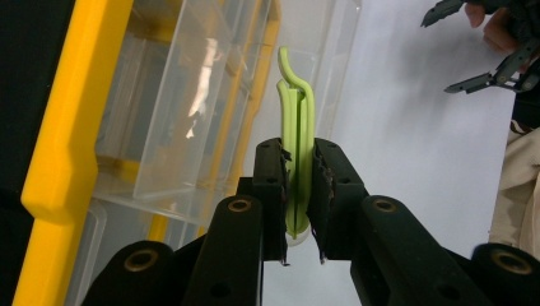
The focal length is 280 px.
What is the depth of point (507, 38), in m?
0.311
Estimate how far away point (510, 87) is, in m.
0.285
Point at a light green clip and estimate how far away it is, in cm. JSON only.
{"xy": [294, 91], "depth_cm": 9.9}
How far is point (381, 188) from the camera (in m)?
0.390
